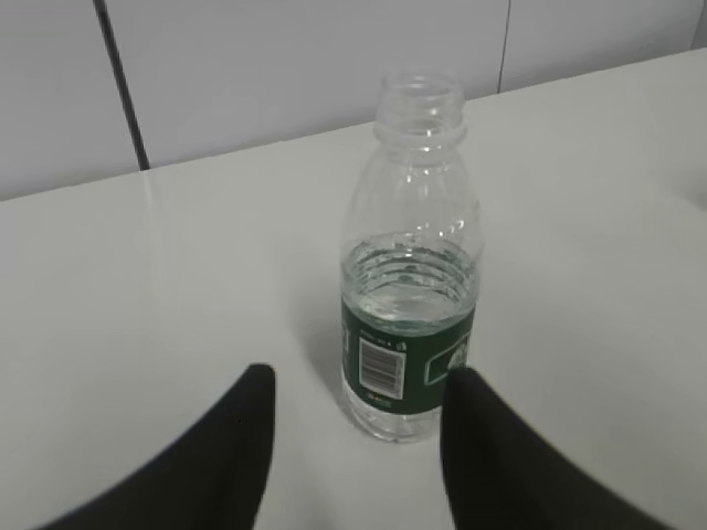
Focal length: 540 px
Give a pixel on a bottle, and its distance along the optical axis in centimetres.
=> (410, 319), 21 centimetres
